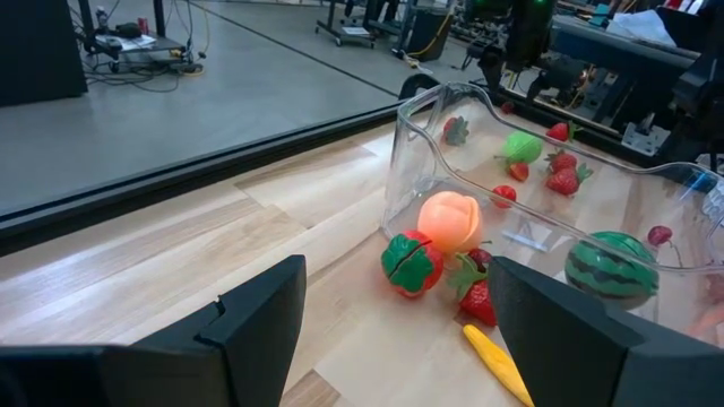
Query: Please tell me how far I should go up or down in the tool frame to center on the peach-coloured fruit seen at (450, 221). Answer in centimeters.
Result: Down by 4.8 centimeters
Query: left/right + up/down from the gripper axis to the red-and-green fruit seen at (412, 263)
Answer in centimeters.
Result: Right by 2.3 centimeters; down by 7.3 centimeters
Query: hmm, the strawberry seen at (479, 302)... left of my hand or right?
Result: Right
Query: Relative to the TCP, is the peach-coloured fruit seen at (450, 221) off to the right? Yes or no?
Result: Yes
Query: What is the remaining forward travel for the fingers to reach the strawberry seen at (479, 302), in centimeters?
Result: 13.7 centimeters
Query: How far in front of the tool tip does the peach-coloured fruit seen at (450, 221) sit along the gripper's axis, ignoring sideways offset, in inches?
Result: 6.3 inches
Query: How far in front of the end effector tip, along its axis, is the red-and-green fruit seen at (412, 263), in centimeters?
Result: 13.7 centimeters
